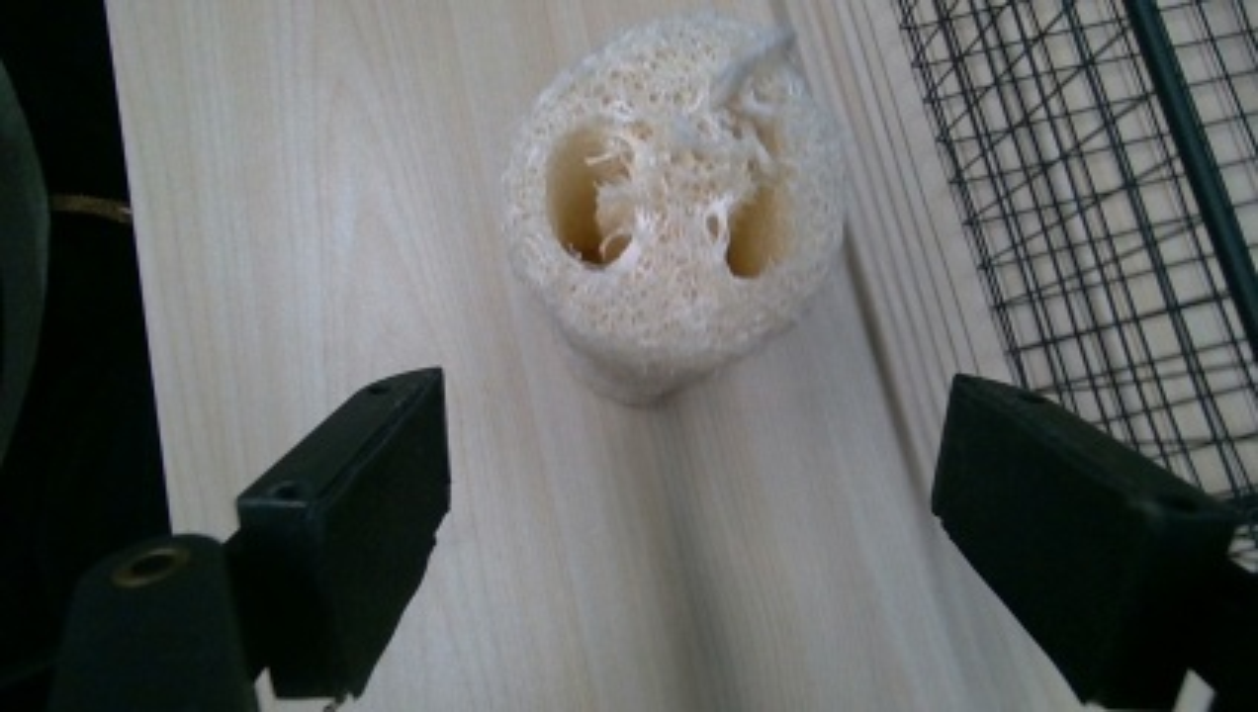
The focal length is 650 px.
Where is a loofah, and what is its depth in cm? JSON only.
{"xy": [674, 203], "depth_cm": 11.7}
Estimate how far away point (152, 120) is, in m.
0.198
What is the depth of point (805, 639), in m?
0.176
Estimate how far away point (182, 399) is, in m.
0.185
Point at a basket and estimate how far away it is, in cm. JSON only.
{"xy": [1096, 191], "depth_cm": 19.3}
